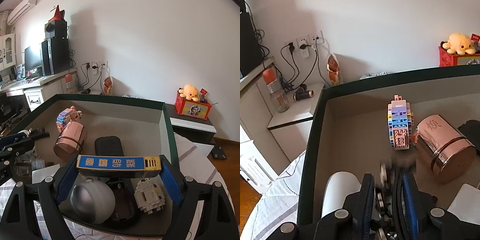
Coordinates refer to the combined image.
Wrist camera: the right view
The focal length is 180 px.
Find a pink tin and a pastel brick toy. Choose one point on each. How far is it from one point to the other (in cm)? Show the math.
Pink tin: at (444, 151), depth ≈ 14.6 cm
Pastel brick toy: at (400, 127), depth ≈ 17.4 cm
Difference in the image plane ≈ 4.1 cm
Depth difference = 17.4 − 14.6 = 2.8 cm
Total distance = √(difference in the image plane² + depth difference²) = √(4.1² + 2.8²) = 5.0 cm
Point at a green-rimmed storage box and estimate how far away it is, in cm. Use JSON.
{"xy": [316, 135], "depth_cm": 17.5}
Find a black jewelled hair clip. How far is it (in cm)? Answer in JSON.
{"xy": [387, 221], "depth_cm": 10.0}
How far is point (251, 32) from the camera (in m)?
0.710
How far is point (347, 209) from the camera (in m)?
0.081
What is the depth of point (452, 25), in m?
0.974
